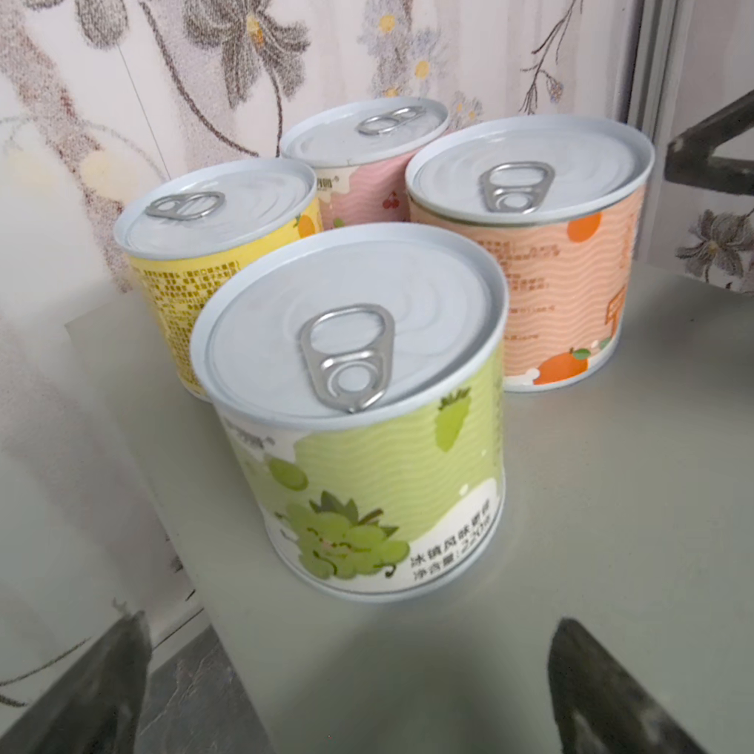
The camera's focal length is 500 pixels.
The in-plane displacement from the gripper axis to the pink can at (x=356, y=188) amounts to 7 mm right and 54 mm up.
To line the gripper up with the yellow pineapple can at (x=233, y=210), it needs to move 38 mm left.
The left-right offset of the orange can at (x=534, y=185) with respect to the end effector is 59 mm right.
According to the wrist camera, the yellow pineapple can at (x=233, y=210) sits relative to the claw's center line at 50 mm up.
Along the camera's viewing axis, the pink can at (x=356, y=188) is 196 mm out.
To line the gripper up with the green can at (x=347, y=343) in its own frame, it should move 2 mm right and 40 mm up.
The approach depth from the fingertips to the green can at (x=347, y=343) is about 37 mm.
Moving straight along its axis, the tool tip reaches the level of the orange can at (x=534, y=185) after 93 mm.
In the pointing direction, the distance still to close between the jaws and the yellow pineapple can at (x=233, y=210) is 122 mm.
